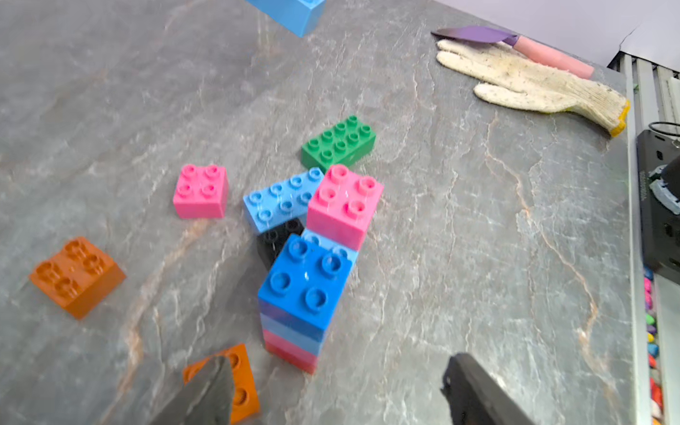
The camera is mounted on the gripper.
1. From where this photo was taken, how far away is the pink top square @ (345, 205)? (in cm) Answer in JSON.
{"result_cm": 16.6}
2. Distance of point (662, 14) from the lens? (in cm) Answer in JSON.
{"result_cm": 46.8}
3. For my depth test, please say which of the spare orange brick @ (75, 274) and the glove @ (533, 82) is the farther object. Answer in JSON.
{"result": "glove"}
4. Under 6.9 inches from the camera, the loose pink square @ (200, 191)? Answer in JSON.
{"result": false}
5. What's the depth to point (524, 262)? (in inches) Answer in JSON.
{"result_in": 10.1}
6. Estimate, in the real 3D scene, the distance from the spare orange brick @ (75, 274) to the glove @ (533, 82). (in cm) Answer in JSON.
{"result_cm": 49.0}
